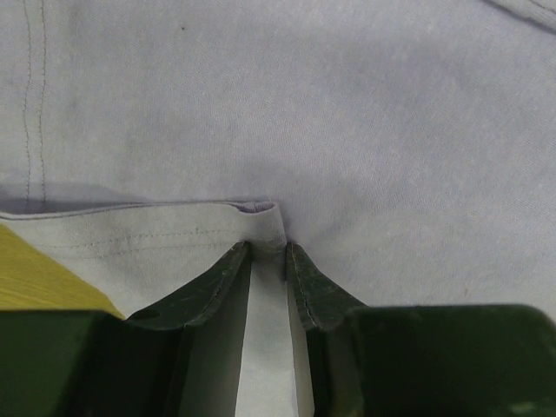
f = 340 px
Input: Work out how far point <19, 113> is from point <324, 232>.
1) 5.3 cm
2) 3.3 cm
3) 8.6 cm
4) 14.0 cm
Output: 4) 14.0 cm
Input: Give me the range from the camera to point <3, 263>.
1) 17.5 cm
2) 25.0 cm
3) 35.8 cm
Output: 1) 17.5 cm
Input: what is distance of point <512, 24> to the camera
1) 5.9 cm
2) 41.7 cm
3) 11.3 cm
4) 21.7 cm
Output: 3) 11.3 cm
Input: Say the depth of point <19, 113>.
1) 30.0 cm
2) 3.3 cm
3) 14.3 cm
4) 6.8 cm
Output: 3) 14.3 cm
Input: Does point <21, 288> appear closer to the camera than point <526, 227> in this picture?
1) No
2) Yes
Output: 1) No
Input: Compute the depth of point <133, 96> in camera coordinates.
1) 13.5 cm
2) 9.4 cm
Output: 1) 13.5 cm
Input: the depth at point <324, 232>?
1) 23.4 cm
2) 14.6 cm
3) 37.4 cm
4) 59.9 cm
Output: 2) 14.6 cm
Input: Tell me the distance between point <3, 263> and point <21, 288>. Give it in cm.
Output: 1.6 cm
